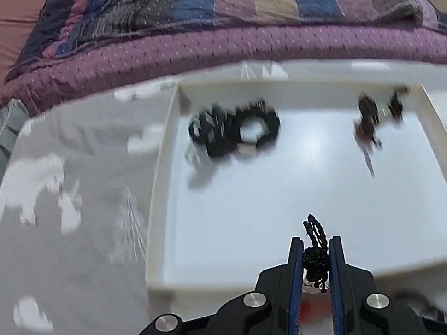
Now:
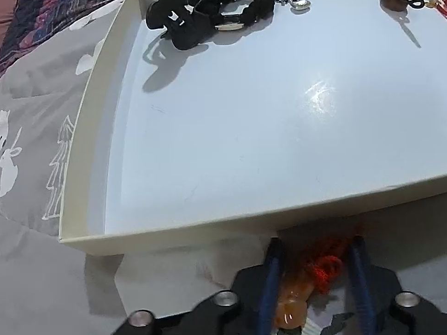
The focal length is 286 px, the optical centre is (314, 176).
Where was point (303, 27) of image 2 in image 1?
[298, 151]
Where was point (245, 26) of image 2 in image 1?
[257, 146]
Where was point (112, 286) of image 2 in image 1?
[167, 308]
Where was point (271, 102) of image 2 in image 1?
[270, 212]
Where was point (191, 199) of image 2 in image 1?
[221, 266]
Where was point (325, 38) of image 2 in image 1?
[309, 166]
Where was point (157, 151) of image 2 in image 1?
[199, 232]
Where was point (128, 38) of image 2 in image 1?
[172, 134]
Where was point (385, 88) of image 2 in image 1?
[341, 209]
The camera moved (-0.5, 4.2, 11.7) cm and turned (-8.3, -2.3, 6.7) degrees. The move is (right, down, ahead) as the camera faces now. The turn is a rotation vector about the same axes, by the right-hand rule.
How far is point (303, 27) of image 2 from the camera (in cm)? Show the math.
Match in image 1: (298, 151)
Lens distortion: too large to triangulate
Estimated depth ~ 19.0 cm
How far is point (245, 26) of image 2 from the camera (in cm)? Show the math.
Match in image 1: (257, 146)
Lens distortion: too large to triangulate
Estimated depth ~ 18.9 cm
